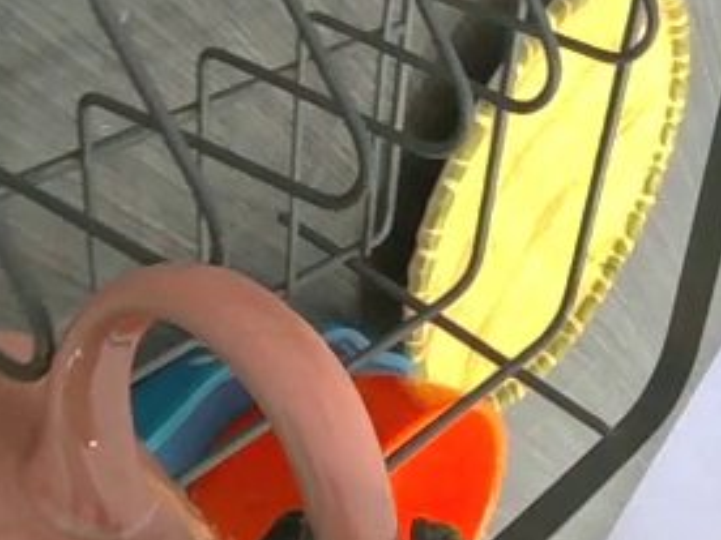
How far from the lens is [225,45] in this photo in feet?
0.916

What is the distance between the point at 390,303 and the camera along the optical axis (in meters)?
0.380

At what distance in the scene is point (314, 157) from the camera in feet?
1.066

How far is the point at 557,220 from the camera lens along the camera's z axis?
0.454 meters

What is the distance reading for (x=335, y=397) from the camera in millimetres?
131

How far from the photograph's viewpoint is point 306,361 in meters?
0.132

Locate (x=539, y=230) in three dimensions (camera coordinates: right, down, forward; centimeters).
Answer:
(7.0, -1.4, 44.3)

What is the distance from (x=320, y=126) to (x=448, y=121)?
0.063 meters

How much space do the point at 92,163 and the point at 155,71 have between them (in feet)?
0.086

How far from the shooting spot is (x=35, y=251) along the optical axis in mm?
256

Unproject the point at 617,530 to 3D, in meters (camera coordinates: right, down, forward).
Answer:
(0.193, 0.196, 0.826)

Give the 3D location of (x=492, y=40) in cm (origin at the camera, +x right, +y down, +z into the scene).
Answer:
(4.3, -7.3, 37.3)

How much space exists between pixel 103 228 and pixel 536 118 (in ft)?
0.604

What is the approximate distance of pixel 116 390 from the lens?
0.513 ft

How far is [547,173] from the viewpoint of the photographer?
1.402 feet
